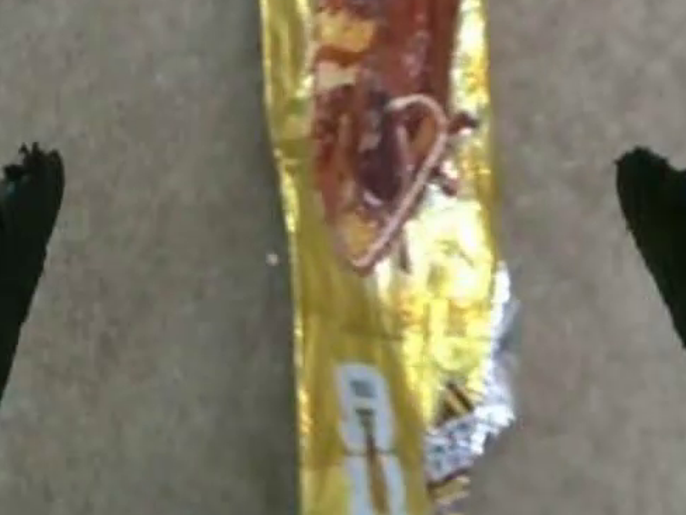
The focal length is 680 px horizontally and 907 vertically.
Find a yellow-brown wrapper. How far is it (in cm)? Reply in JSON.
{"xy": [381, 93], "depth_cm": 19.5}
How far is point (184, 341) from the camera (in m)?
0.181
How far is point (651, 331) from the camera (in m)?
0.208
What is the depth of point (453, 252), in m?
0.189
